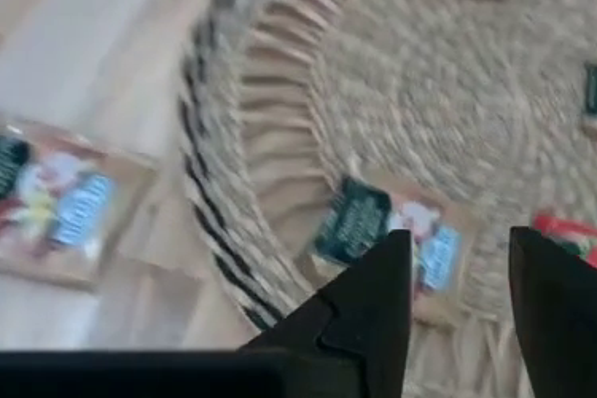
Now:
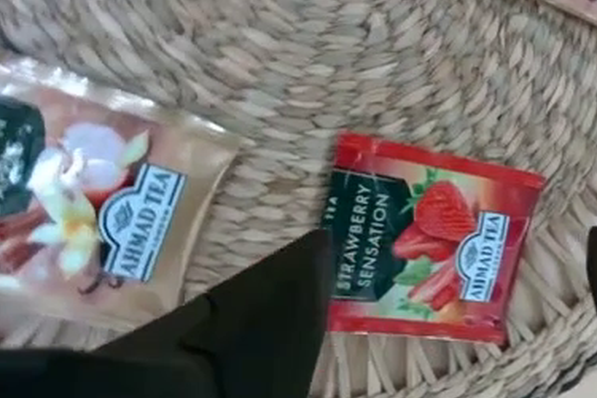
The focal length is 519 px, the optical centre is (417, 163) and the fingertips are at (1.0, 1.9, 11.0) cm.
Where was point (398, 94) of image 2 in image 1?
[561, 196]
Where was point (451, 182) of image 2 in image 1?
out of view
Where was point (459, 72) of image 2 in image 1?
[591, 186]
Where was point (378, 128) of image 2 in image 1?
[554, 215]
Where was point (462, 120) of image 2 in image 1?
out of view
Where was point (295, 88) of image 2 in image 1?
[506, 191]
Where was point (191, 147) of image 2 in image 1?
[461, 217]
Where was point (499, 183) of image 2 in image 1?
out of view
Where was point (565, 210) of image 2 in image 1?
out of view
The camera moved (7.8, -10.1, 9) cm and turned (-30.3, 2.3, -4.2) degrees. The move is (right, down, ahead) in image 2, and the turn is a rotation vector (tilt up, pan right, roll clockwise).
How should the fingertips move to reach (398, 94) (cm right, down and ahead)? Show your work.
In image 1: (561, 196)
Lens distortion: small
With the camera's turn undone = (561, 196) rotated by (30.3, -2.3, 4.2) degrees = (561, -84)
Shift in y = -84 - 94 = -178 px
Pixels from centre = -84 - 163 = -247 px
Depth = (focal length * move down - pixels from centre * move ahead) / shift = (519 * (-10.1) - (-247) * 9) / (-178) = (-5241.9 - (-2223)) / (-178) = -3018.9 / (-178) = 17.0 cm
Right of the camera = (x - centre x) * depth / focal length = (398 - 417) * 17.0 / 519 = -0.6 cm
Down from the camera = (y - centre y) * depth / focal length = (94 - 163) * 17.0 / 519 = -2.3 cm
From the fingertips = (right, down, depth) - fingertips = (-0.6, -2.3, 17.0) - (1.0, 1.9, 11.0) = (-1.6, -4.2, 6.0) cm
Between the fingers? no
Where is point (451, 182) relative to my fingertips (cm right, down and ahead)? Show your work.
In image 1: out of view, so can't triangulate
Depth by eye: about 17.4 cm
Right of the camera = (x - centre x) * depth / focal length = (451 - 417) * 17.4 / 519 = 1.1 cm
Down from the camera = (y - centre y) * depth / focal length = (182 - 163) * 17.4 / 519 = 0.6 cm
From the fingertips = (right, down, depth) - fingertips = (1.1, 0.6, 17.4) - (1.0, 1.9, 11.0) = (0.1, -1.3, 6.4) cm
Between the fingers? no
